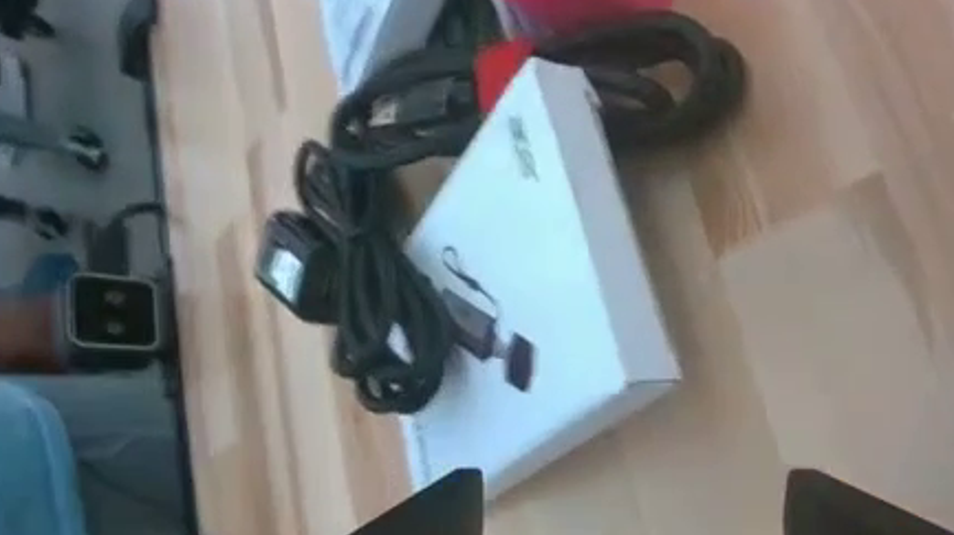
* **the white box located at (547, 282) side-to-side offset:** left by 1.6 centimetres
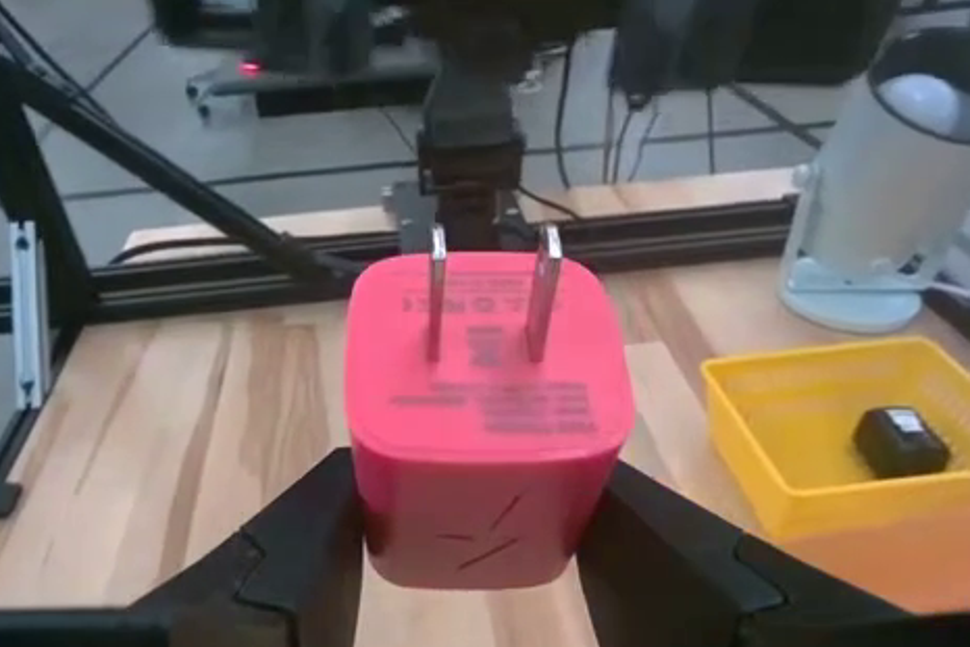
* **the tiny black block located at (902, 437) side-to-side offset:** right by 28.3 centimetres
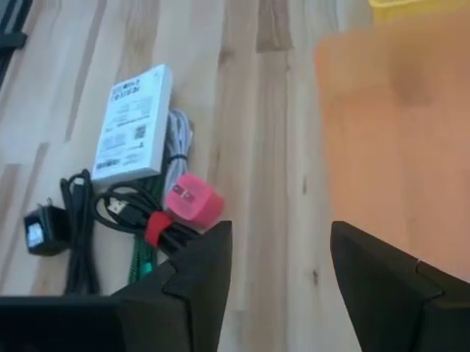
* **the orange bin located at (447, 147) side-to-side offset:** right by 15.3 centimetres
